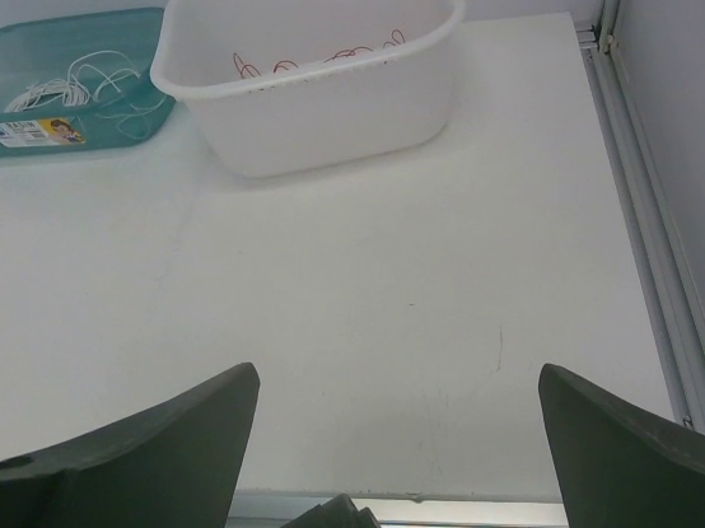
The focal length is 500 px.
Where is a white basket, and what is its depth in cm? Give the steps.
Pixel: (292, 85)
Edges: (159, 88), (451, 88)
Size in pixels = 451 - 159 = 292 px
Actual size ≈ 31.2 cm
Distance from the camera = focal length × actual size / size in pixels = 500 × 31.2 / 292 = 53.4 cm
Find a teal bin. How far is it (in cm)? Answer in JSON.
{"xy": [80, 69], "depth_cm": 81.9}
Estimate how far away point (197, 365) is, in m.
0.493
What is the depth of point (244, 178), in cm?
63.1
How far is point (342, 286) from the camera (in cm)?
52.0
